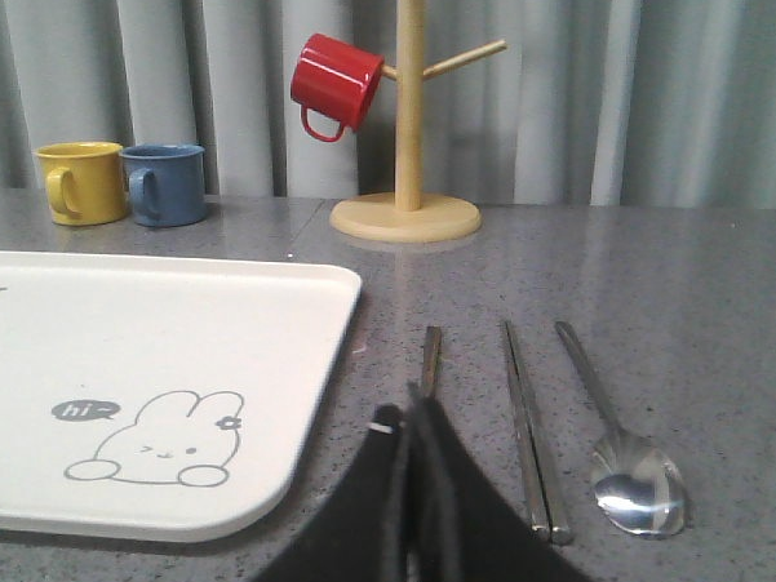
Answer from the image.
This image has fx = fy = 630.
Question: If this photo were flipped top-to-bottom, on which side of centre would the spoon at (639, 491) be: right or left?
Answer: right

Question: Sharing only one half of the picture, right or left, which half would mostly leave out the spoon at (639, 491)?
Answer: left

